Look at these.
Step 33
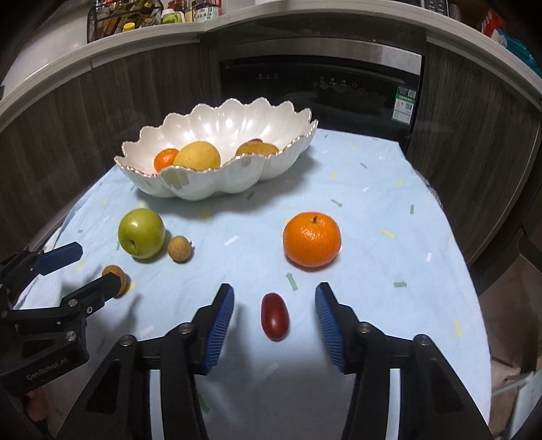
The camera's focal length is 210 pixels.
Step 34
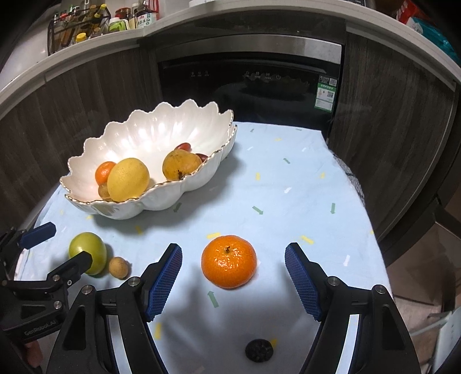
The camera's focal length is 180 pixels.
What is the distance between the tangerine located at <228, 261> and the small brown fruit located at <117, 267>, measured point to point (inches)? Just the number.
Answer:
4
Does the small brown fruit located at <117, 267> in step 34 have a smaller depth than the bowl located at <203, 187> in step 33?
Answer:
Yes
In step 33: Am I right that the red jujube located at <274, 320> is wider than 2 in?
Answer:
No
